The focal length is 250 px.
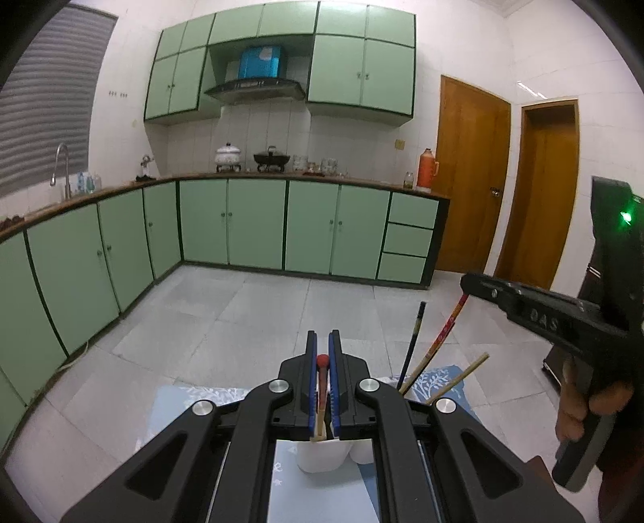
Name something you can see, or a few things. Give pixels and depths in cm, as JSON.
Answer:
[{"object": "white holder", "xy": [322, 457], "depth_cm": 23.2}]

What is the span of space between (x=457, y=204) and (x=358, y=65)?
5.230 feet

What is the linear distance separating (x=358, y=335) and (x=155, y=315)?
126.8 centimetres

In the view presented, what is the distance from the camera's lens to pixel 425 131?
1.867m

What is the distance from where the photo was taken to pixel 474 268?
2.408 m

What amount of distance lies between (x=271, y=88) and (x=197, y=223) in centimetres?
123.6

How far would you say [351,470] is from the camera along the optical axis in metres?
0.269

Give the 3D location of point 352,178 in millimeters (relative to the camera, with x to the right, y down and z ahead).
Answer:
(239, -733, 1798)

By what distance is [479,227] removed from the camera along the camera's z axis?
2.208 m

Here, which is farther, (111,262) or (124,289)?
(124,289)

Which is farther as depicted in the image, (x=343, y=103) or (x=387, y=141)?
(x=387, y=141)

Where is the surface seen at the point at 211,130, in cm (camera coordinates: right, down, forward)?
(-108.0, -141.3, 195.3)

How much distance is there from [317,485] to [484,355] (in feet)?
0.885

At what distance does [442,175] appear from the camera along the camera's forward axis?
2027mm

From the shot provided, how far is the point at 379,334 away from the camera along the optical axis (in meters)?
1.398

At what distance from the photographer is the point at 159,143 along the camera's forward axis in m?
1.857

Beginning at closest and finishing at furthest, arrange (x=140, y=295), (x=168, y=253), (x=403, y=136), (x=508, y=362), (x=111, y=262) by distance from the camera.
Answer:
(x=111, y=262)
(x=508, y=362)
(x=140, y=295)
(x=168, y=253)
(x=403, y=136)

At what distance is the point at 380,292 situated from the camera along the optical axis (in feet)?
6.103
